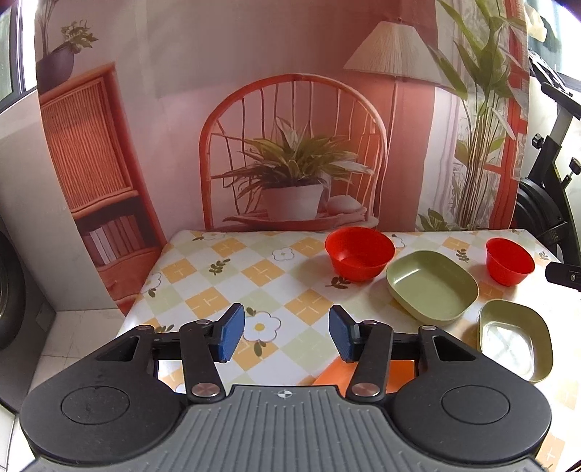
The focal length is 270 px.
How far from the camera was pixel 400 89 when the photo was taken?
0.48 m

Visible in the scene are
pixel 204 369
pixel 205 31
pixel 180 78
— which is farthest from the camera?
pixel 180 78

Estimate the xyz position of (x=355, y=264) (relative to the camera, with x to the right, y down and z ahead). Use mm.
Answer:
(127, 34, 477)

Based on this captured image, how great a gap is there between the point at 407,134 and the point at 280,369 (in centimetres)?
55.2

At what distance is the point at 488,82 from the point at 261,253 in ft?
2.38

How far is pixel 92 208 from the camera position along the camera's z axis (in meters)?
0.52

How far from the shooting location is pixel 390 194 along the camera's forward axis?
64.7cm

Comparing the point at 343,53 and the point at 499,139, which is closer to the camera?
the point at 343,53

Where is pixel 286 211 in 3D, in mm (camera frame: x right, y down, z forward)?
(4, -82, 646)

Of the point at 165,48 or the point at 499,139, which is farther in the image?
the point at 499,139

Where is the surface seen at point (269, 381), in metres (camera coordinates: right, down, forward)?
(-0.018, 0.169, 0.309)

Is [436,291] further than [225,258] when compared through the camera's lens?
No

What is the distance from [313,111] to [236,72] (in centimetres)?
17.3

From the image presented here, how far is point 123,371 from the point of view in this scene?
61 millimetres

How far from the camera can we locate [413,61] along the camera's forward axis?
1.426ft

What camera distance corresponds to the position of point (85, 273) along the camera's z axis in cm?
98.3

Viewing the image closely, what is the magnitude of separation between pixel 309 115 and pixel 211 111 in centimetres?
19.5

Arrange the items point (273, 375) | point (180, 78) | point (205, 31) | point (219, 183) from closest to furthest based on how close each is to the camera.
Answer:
1. point (273, 375)
2. point (205, 31)
3. point (180, 78)
4. point (219, 183)

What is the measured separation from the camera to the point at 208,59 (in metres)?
0.40

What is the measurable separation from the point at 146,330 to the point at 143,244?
2.069 ft

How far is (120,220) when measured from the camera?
1.874ft

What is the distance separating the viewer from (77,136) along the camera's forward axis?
0.41 m

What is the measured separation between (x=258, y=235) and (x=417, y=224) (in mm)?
441
